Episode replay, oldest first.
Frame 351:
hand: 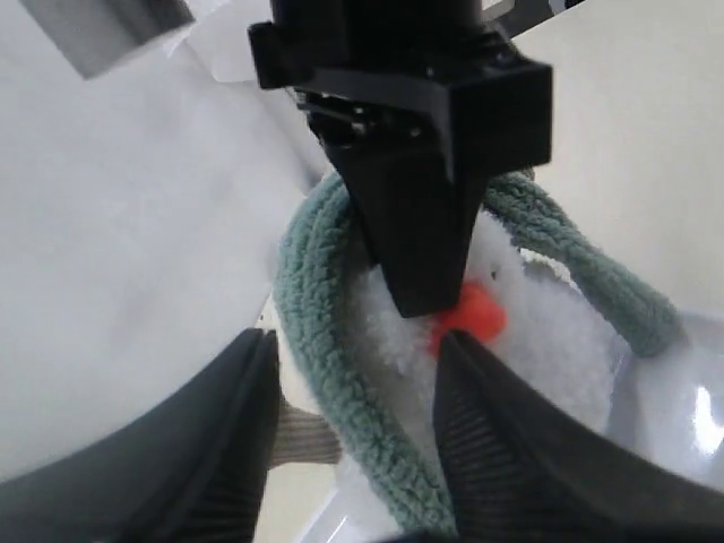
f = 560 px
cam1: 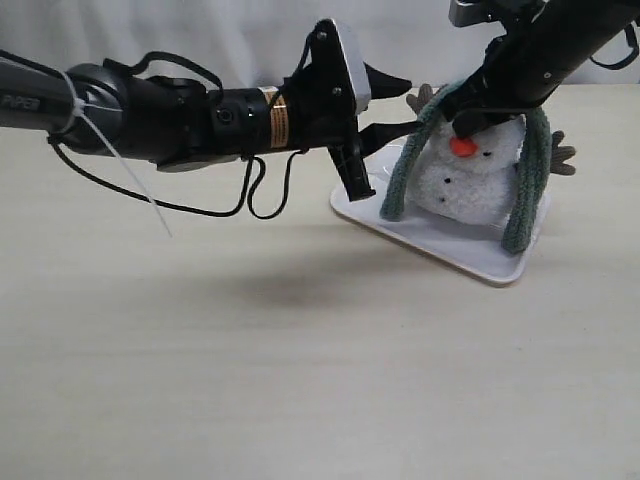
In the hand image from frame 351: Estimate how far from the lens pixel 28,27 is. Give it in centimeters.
52.9
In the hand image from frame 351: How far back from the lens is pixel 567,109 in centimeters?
53.5
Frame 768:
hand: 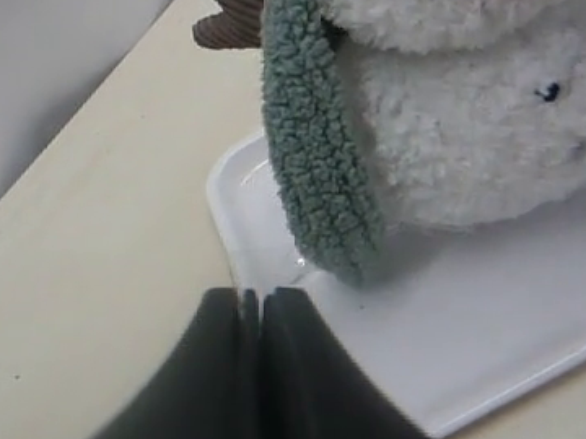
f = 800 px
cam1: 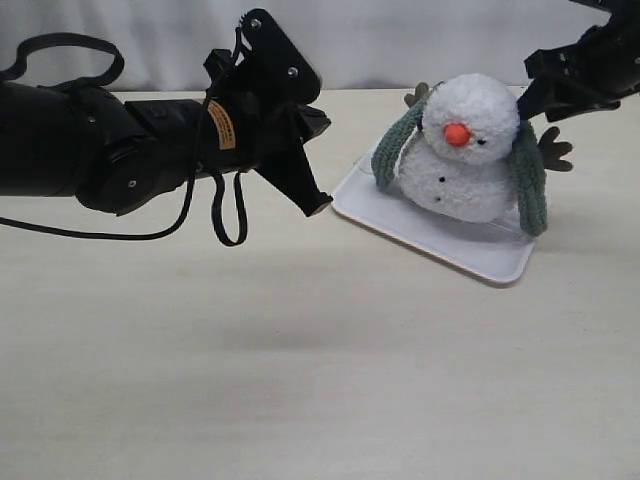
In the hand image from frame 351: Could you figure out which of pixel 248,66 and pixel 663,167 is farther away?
pixel 248,66
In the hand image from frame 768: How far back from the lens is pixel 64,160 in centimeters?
49.2
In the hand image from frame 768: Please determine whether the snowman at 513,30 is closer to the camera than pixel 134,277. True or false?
true
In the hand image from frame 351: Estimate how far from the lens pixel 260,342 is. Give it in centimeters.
10.6
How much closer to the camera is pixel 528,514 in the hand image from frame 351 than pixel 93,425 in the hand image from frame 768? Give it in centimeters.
29.9
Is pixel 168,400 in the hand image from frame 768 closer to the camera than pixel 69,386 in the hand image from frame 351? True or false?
true
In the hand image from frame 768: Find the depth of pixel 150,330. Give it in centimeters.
38.4
